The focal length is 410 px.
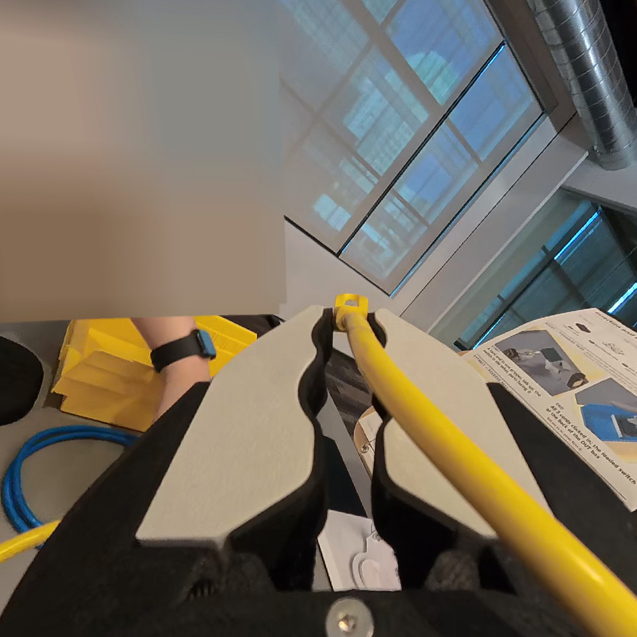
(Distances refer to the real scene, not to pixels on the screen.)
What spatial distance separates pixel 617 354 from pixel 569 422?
5.83 inches

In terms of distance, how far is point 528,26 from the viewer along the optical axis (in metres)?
2.95

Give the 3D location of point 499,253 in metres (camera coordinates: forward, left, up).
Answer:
(3.406, -1.556, 0.549)

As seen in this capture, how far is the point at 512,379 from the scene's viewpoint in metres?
0.54

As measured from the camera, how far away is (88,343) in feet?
2.03

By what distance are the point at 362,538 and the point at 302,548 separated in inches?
24.91

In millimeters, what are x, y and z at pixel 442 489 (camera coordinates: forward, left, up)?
(68, -21, -29)

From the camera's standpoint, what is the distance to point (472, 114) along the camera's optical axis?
327.8 cm

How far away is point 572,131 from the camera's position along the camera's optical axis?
3.34 metres

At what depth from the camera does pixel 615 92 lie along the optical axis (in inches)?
102.91

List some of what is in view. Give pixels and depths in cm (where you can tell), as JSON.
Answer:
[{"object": "black watch", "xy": [182, 349], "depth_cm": 43.5}, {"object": "yellow ethernet cord", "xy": [476, 472]}]

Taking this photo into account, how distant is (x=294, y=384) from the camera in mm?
95

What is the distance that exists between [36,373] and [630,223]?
5.02 meters

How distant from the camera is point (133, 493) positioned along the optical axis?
73 mm
